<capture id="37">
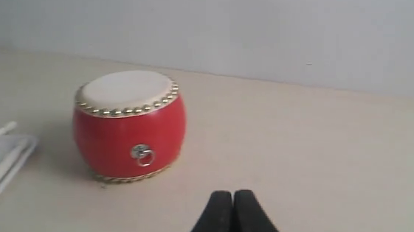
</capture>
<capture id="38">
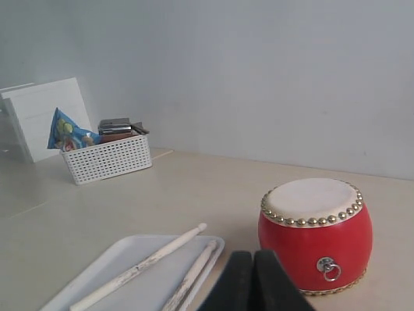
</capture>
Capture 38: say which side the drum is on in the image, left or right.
right
